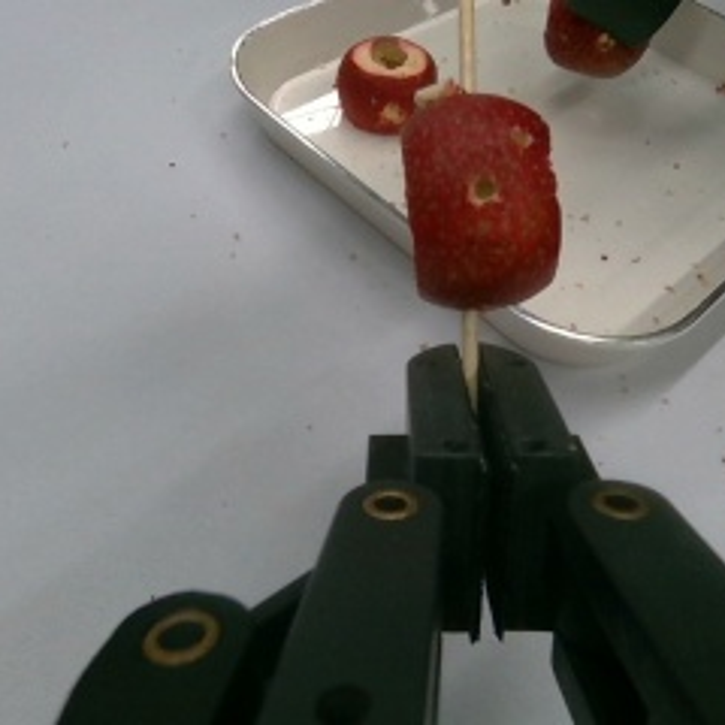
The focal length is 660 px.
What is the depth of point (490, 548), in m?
0.078
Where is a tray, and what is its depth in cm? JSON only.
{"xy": [708, 146], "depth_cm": 20.2}
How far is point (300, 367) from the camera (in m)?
0.149
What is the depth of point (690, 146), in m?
0.201
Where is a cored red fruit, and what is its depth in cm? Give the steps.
Position in the image: (478, 137)
Opposite edges: (471, 96), (494, 306)
Apparent size = √((494 - 471)² + (306 - 96)²) = 211 px
True size ≈ 2.5 cm
Distance = focal length · true size / apparent size = 660 · 2.5 / 211 = 7.8 cm
